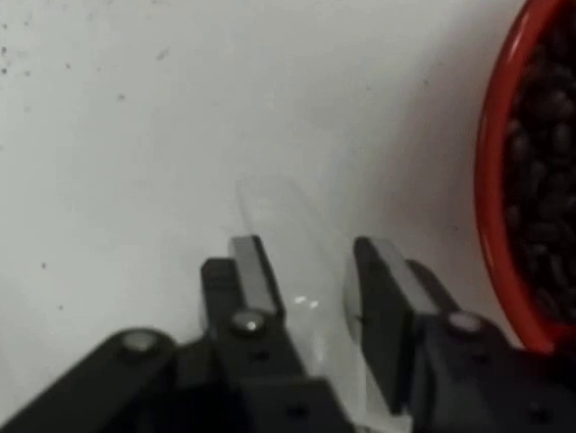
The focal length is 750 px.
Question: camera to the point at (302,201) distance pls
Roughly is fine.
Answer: 25 cm.

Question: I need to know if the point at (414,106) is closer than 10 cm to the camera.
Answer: No.

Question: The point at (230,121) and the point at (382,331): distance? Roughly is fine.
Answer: Looks like 11 cm.

